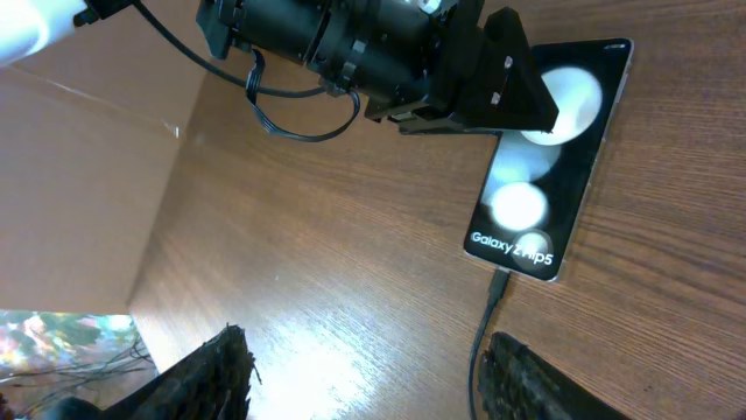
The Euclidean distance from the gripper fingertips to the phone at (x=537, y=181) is 0.212 metres.
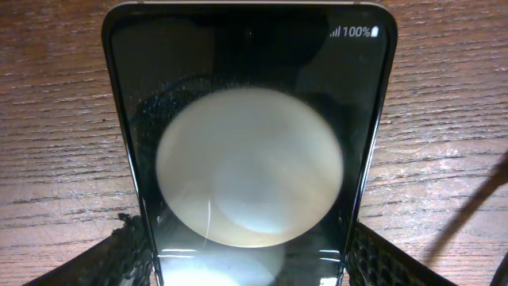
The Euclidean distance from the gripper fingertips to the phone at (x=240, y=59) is 0.063 metres.
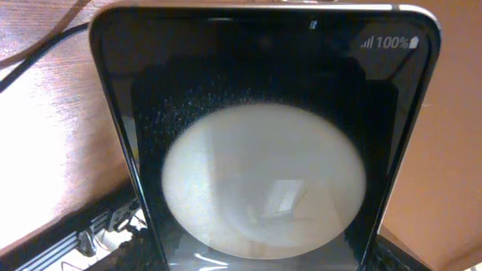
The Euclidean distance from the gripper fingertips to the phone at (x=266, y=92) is 0.058 metres.
